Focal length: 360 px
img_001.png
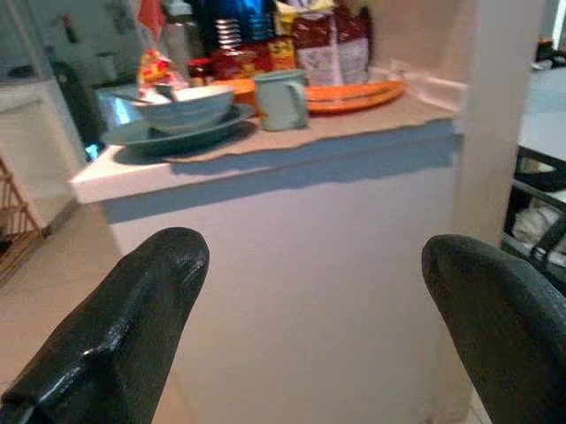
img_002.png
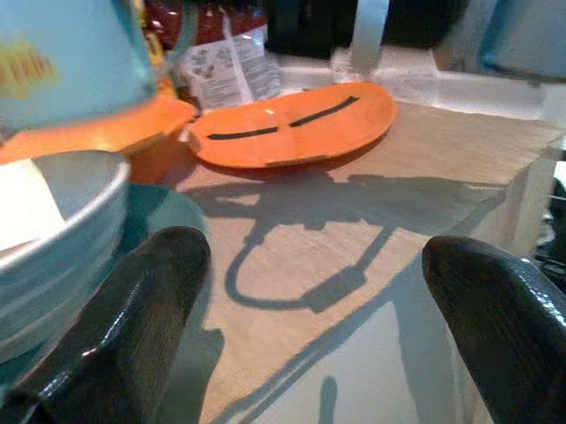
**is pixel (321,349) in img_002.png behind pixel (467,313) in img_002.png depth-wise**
Yes

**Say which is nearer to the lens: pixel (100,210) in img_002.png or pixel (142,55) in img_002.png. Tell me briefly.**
It's pixel (100,210) in img_002.png.

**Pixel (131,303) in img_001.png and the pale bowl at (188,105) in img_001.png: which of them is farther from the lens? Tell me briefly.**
The pale bowl at (188,105) in img_001.png is the more distant one.

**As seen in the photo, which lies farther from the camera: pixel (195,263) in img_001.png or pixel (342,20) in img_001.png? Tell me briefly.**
That would be pixel (342,20) in img_001.png.

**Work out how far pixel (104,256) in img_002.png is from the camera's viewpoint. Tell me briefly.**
That's 17.7 centimeters.

